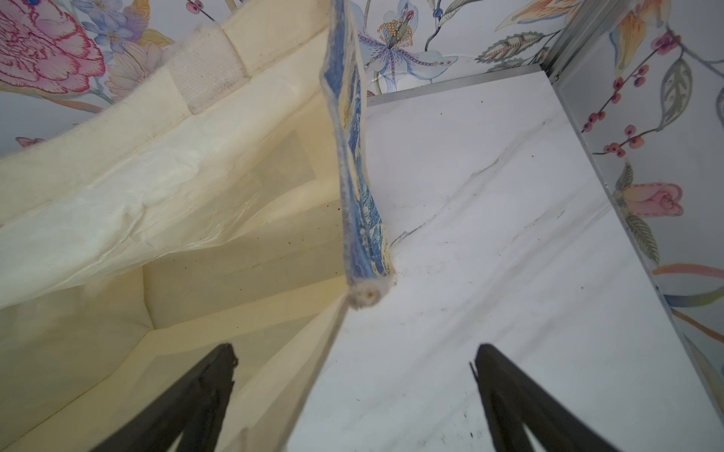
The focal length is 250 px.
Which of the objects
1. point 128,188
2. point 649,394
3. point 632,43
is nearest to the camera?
point 128,188

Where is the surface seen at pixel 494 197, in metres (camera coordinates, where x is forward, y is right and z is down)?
(0.369, 0.205, -0.026)

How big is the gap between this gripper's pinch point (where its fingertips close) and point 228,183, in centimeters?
15.7

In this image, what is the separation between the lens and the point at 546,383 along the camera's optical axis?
0.298m

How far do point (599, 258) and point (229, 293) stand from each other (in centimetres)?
49.9

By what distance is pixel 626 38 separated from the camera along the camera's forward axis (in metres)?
0.351

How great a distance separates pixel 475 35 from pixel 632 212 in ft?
1.137

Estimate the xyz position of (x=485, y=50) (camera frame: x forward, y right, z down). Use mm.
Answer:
(420, 219, -258)

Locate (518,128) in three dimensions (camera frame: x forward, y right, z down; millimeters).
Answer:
(398, 260, -130)

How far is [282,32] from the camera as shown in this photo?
0.140 metres

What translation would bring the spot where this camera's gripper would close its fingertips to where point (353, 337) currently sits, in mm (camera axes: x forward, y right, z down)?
(232, 0, 95)

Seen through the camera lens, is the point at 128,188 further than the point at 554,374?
No

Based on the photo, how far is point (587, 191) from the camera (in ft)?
1.185

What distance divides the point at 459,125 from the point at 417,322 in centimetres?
29.0

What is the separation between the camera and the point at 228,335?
0.317 meters

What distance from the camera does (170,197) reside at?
0.568ft

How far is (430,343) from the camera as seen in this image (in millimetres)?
319

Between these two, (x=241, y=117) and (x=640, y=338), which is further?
(x=640, y=338)

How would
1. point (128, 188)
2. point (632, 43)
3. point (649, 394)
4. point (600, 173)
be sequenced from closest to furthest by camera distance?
point (128, 188)
point (649, 394)
point (632, 43)
point (600, 173)

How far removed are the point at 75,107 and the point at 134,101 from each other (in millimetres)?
393

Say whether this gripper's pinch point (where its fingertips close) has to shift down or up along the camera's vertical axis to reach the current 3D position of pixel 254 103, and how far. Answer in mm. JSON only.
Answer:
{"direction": "up", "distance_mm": 113}

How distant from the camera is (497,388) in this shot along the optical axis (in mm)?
83

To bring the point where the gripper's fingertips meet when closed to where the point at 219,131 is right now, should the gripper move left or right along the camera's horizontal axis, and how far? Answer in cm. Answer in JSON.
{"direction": "left", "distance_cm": 8.2}

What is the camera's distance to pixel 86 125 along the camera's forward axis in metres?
0.143

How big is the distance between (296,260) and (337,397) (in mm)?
168

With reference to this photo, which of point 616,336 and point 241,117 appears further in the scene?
point 616,336

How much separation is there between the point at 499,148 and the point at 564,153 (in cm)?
9.3
